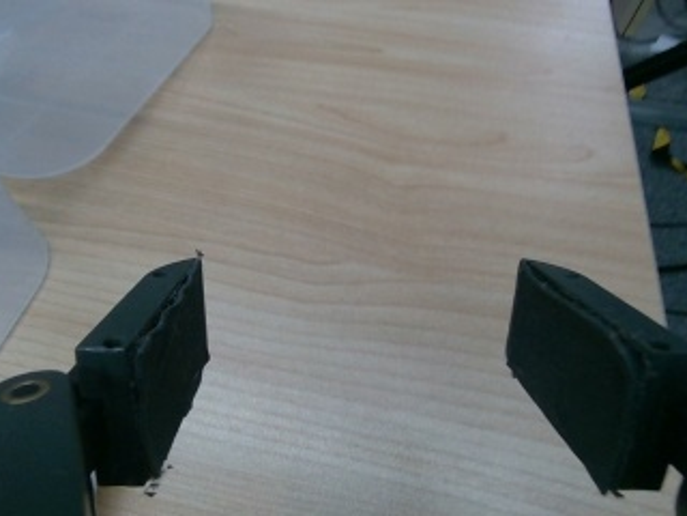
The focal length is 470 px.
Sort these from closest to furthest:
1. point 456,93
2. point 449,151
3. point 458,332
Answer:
point 458,332 → point 449,151 → point 456,93

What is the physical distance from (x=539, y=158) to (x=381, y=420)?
0.154m

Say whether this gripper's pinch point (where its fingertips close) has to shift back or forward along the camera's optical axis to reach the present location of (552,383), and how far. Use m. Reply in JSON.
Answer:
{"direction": "back", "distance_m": 0.026}

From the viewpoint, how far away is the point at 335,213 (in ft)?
0.699

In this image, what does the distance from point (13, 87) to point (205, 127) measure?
0.402 feet

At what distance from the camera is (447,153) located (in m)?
0.236

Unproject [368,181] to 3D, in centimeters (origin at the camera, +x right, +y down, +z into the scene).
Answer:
(1.1, -3.7, 22.5)

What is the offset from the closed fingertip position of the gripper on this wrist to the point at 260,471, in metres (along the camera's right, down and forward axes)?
(-0.030, 0.064, 0.040)

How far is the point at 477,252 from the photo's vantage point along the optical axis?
0.667ft

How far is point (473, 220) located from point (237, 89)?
15.0 centimetres

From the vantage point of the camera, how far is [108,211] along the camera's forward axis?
0.211 m

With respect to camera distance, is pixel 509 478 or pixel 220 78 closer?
pixel 509 478

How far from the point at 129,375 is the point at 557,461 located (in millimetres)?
147

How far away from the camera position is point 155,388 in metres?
0.071

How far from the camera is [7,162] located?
225 millimetres

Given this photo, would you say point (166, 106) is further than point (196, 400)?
Yes

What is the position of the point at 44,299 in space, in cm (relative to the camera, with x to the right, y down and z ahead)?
(-12.3, 1.7, 18.4)

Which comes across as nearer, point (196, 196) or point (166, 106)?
point (196, 196)

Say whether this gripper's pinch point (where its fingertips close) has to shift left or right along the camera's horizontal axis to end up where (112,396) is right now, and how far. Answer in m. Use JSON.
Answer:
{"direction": "left", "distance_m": 0.035}

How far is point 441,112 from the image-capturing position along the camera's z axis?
0.253 metres

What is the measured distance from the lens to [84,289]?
0.188 meters

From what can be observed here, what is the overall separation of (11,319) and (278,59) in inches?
7.79

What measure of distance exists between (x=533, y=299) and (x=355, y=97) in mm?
195

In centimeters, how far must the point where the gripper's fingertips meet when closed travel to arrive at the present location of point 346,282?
8.1

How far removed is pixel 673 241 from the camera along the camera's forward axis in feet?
3.589

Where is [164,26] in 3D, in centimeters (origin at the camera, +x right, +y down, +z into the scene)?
(-11.6, -15.0, 29.4)

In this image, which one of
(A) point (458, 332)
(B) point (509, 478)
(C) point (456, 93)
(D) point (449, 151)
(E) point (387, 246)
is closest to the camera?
(B) point (509, 478)
